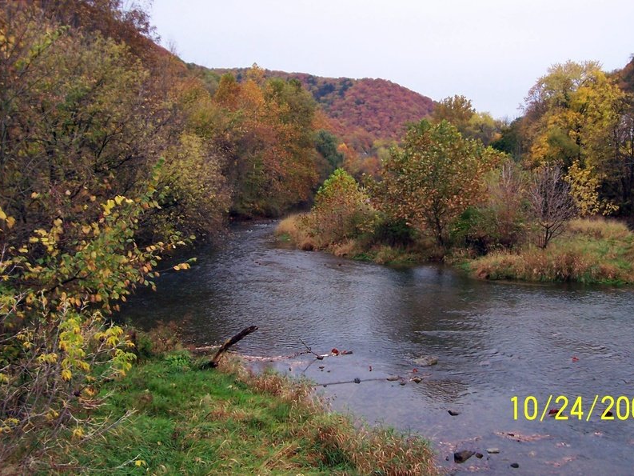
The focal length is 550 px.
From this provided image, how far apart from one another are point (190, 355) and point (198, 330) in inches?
132

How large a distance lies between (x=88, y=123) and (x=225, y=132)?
2397cm

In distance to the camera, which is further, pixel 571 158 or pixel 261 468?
pixel 571 158

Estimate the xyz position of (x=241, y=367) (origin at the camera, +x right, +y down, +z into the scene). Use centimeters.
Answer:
(-144, 245, 1043)

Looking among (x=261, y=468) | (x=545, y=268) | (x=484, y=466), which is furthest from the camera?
(x=545, y=268)

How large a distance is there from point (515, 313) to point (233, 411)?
1017cm

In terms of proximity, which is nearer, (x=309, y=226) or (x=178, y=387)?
(x=178, y=387)

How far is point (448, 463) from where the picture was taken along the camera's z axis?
25.1ft

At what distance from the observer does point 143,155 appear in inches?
554

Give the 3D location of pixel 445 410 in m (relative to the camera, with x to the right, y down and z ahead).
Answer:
(2.23, 2.97, 9.42)

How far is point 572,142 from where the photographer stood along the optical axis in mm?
36651

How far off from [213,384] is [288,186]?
39.5m

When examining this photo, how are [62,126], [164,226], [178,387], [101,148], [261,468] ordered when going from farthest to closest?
[164,226] > [101,148] > [62,126] > [178,387] > [261,468]

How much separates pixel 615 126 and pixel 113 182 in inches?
1221

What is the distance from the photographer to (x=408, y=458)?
23.1ft

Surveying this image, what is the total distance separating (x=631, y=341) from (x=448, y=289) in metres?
7.13

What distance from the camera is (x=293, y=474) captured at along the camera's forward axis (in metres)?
6.46

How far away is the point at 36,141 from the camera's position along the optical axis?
26.6ft

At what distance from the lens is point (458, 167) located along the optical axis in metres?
24.5

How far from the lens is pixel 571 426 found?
8.66 meters

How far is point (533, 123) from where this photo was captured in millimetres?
43002

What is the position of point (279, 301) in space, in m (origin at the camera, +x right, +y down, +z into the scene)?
(-1.21, 2.04, 17.78)

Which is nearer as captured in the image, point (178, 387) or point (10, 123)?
point (10, 123)
